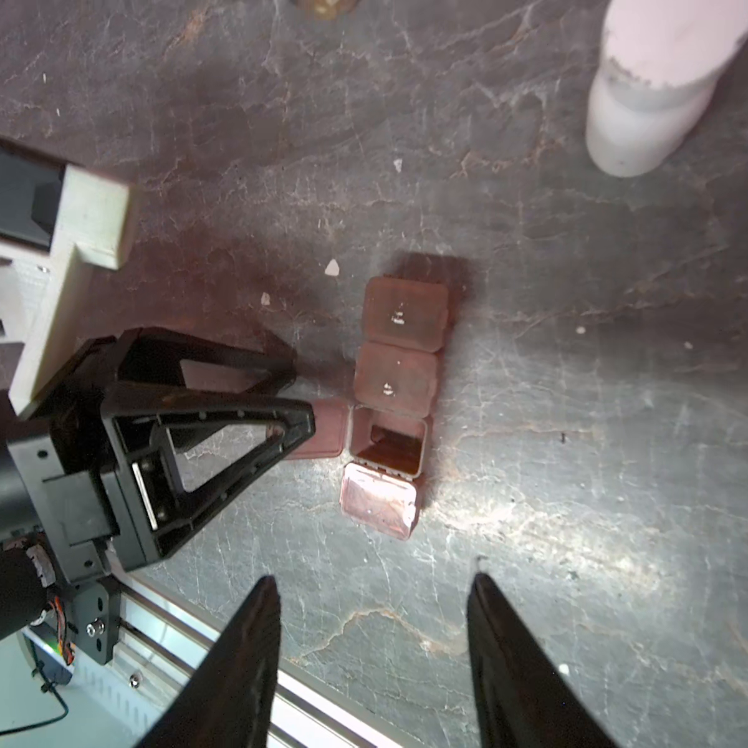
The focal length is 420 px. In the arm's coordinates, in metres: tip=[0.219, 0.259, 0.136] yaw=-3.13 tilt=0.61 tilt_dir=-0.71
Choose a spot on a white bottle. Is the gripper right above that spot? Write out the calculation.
White bottle: pixel (672, 42)
Going straight down, the gripper lands at: (481, 455)
Error right in the image ≈ 0.059 m
Error up in the image ≈ 0.123 m
Image right, in the arm's axes = (cos(yaw), sin(yaw)) = (cos(-3.13), sin(-3.13)) = (-1.000, -0.012)
Image up, in the arm's axes = (-sin(yaw), cos(yaw)) = (0.012, -1.000)
Move = error right × image right + error up × image up = 0.059 × (-1.000, -0.012) + 0.123 × (0.012, -1.000) = (-0.058, -0.124) m
New position = tip + move = (0.219, 0.259) + (-0.058, -0.124) = (0.161, 0.135) m
Length of the move = √((-0.058)² + (-0.124)²) = 0.137 m
Lined up (within 0.02 m)? 0.137 ≥ 0.02, so no
